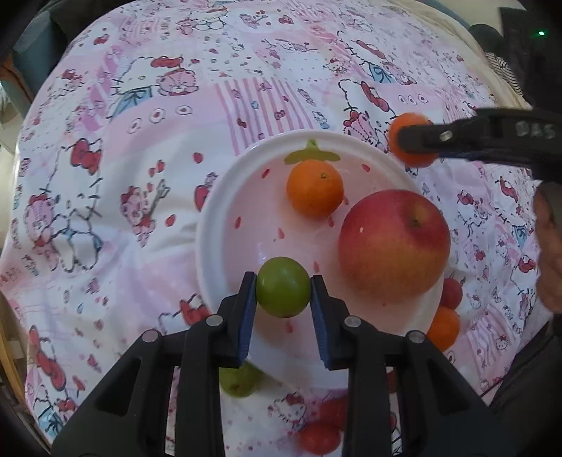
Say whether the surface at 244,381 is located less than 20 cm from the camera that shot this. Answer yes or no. yes
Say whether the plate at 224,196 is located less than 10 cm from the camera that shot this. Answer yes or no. no
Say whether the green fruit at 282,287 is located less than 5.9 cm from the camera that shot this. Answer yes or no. no
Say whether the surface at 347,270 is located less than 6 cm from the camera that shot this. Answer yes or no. no
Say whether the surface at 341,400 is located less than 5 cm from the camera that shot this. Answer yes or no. no
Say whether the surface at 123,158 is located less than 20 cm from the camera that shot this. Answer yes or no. yes
